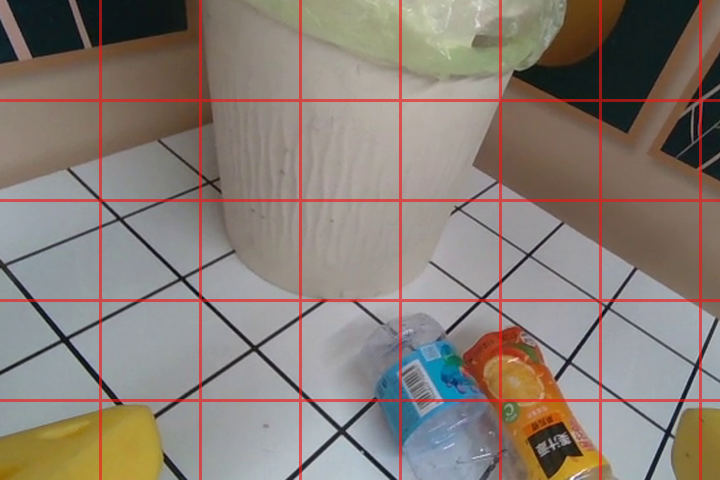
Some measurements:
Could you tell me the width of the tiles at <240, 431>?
9.2 cm

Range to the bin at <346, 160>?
36.3 cm

